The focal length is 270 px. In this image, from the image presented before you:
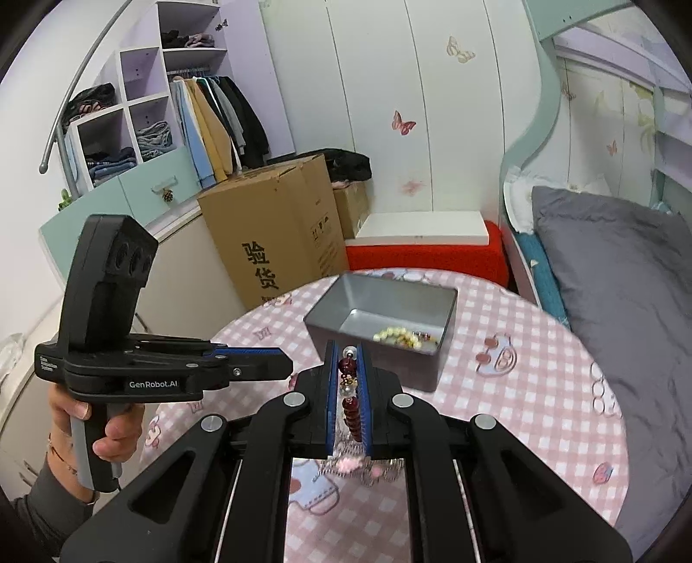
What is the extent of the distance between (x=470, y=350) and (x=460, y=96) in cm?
124.7

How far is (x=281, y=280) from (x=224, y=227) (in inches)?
12.15

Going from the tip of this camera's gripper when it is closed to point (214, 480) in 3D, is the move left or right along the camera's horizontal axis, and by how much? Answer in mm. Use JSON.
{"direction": "left", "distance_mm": 34}

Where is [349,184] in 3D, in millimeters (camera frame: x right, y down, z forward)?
(23, -453, 1183)

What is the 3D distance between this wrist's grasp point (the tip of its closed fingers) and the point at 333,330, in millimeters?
126

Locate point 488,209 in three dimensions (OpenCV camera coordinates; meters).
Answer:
(0.771, -0.389, 1.257)

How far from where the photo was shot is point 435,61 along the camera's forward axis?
2.906 feet

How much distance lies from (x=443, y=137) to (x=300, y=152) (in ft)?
2.575

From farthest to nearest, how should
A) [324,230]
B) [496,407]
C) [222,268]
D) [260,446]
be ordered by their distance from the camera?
1. [222,268]
2. [324,230]
3. [496,407]
4. [260,446]

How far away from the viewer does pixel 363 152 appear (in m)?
1.298

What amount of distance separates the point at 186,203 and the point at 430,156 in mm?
1181

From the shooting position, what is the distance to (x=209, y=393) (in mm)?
290

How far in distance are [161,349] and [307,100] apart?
1.450 metres

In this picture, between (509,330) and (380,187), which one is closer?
(509,330)

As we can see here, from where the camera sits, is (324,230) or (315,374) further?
(324,230)

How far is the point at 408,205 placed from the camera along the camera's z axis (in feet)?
4.603

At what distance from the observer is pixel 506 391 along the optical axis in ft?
0.719

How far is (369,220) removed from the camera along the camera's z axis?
141.9 centimetres

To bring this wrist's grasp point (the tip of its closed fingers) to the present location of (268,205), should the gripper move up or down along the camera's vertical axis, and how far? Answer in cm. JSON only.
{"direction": "up", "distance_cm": 28.7}

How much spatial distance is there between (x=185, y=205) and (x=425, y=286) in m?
1.091

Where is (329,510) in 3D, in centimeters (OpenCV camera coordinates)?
(-1.3, 19.2, 16.4)

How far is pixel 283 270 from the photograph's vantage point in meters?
0.982

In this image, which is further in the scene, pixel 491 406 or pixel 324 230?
pixel 324 230

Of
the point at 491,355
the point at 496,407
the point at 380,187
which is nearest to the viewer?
the point at 496,407

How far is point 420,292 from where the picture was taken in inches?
11.45

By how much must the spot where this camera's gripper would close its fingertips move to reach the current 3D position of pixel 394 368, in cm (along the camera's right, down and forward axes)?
(4.6, 4.6, 11.6)

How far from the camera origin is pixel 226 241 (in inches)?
38.92
